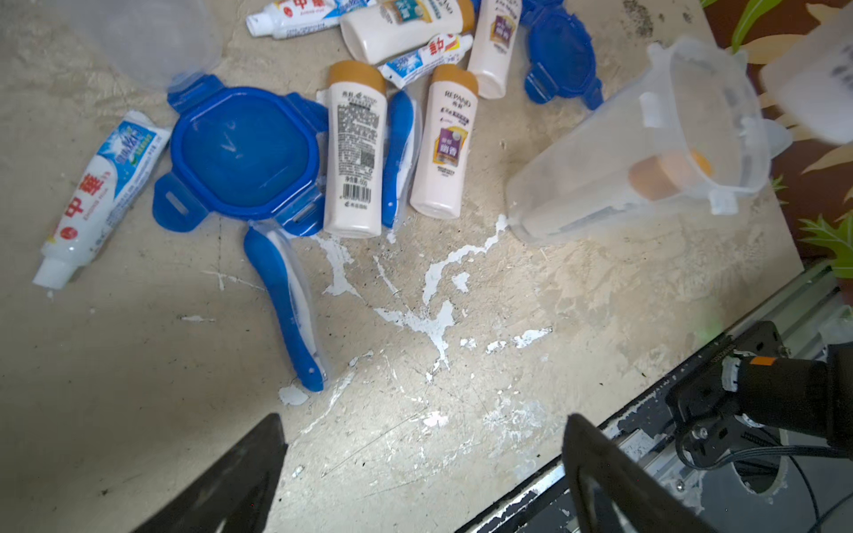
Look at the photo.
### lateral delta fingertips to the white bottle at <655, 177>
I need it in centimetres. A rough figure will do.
Right by 12 cm.

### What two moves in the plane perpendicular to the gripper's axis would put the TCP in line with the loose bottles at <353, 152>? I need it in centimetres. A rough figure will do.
Left by 5 cm, then up by 6 cm.

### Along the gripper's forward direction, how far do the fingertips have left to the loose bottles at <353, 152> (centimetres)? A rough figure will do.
15 cm.

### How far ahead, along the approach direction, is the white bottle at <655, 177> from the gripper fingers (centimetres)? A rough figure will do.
9 cm.

